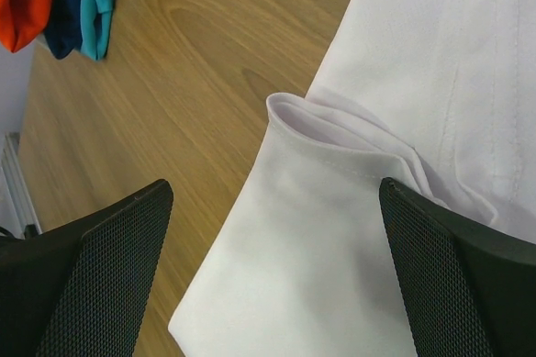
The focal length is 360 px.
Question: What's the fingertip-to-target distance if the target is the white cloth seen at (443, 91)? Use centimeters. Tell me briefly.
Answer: That's about 7.7 centimetres.

